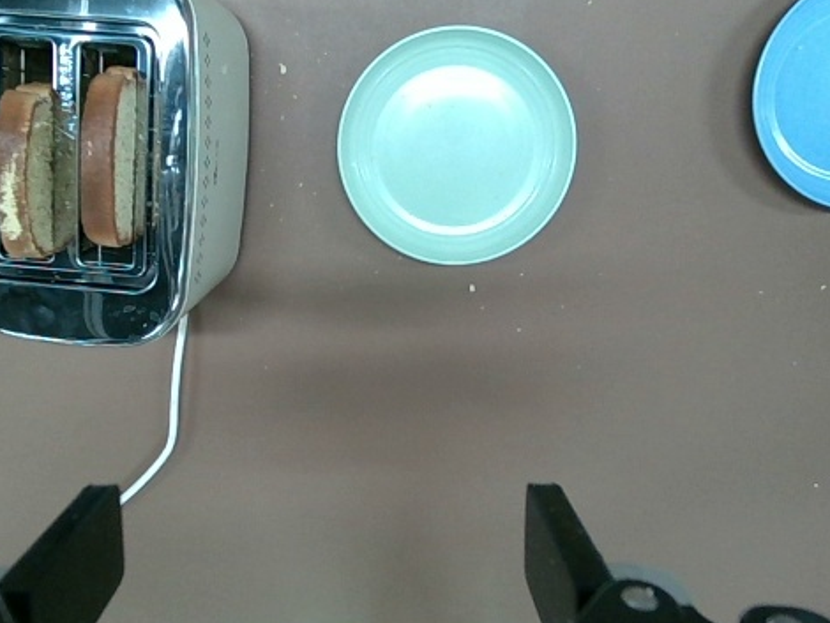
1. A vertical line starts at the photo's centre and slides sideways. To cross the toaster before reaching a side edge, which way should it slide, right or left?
Left
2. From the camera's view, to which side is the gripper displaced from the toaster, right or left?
Right
